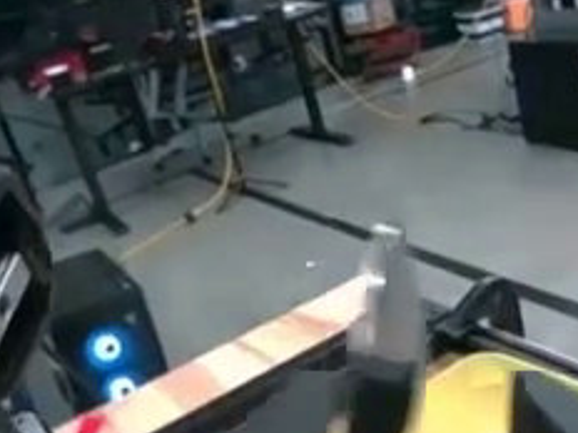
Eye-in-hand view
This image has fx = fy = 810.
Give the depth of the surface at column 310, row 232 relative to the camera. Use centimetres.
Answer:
344cm.
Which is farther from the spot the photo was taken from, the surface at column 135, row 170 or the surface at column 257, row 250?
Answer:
The surface at column 135, row 170.
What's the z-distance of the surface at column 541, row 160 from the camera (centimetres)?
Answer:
350cm.
